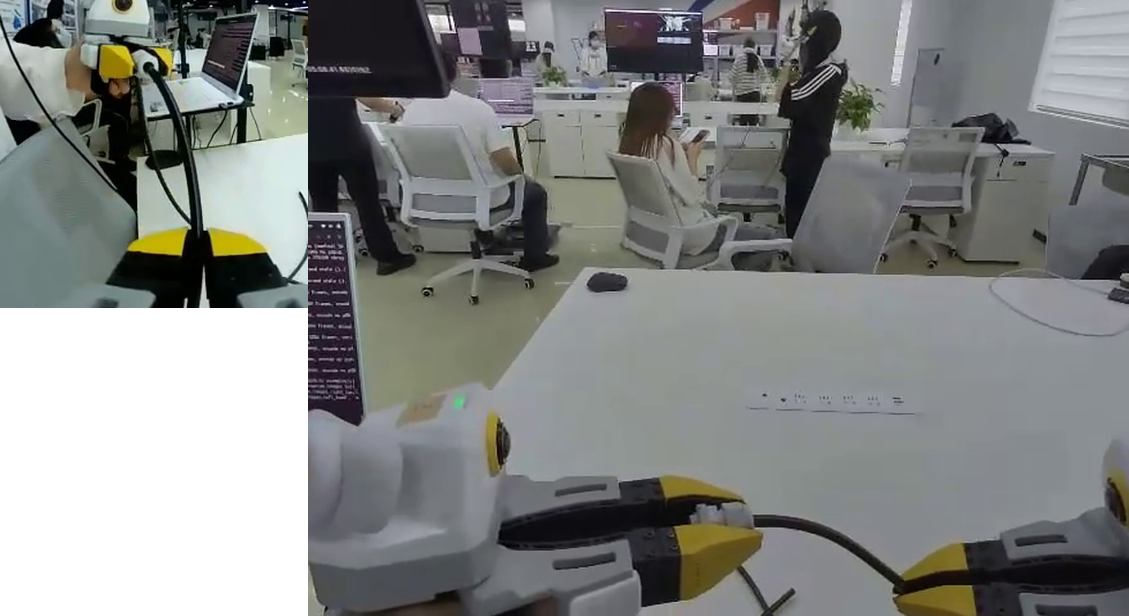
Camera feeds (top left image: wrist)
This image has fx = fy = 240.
In camera coordinates, the spot at pixel column 94, row 216 has a depth of 38.5 cm.
In camera coordinates, the spot at pixel column 74, row 245 has a depth of 31.6 cm.
In camera coordinates, the spot at pixel column 262, row 96 has a depth of 194.0 cm.
In camera coordinates, the spot at pixel column 163, row 194 has a depth of 54.4 cm.
In camera coordinates, the spot at pixel column 249, row 187 has a depth of 51.8 cm.
